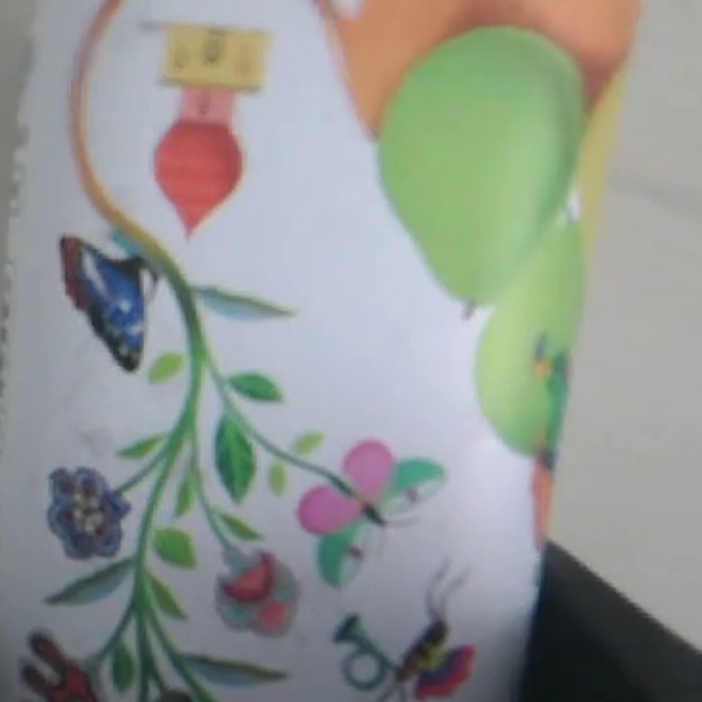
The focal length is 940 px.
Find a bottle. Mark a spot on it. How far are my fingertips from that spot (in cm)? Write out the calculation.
Where the fingertips would meet: pixel (247, 615), depth: about 12.0 cm
Bottle: pixel (277, 409), depth: about 8.7 cm
Forward = object depth - fingertip depth = 8.7 - 12.0 = -3.3 cm
Right of the fingertips: about 0.2 cm
Down from the fingertips: about -2.8 cm
Distance = sqrt(forward^2 + right^2 + down^2) = sqrt((-3.3)^2 + 0.2^2 + (-2.8)^2) = 4.3 cm
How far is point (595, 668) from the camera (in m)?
0.091
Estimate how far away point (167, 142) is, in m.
0.085
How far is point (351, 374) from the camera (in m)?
0.087
